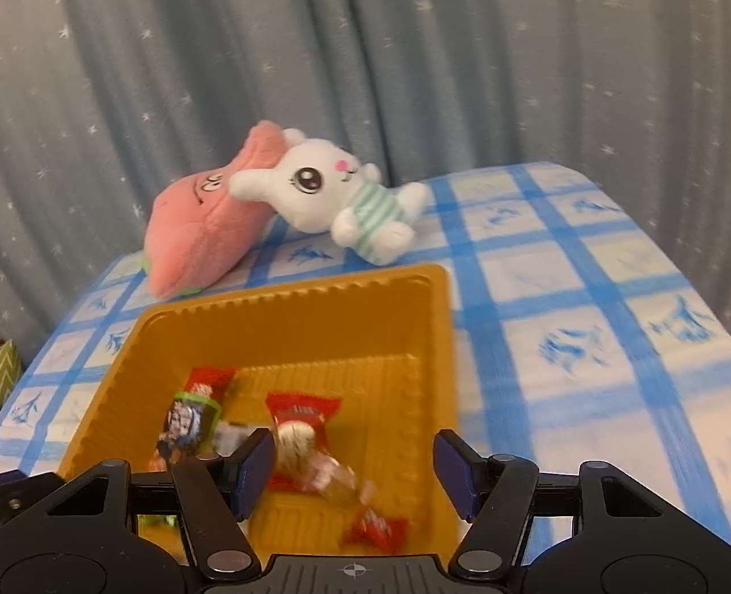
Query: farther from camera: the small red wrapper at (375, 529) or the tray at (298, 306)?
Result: The tray
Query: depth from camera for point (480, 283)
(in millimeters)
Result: Approximately 394 mm
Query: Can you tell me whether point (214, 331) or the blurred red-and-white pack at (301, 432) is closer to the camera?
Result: The blurred red-and-white pack at (301, 432)
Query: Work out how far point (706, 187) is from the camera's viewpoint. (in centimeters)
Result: Approximately 68.8 cm
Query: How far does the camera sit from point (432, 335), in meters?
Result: Approximately 0.256 m
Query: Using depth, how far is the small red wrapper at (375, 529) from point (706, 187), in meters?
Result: Approximately 0.955 m
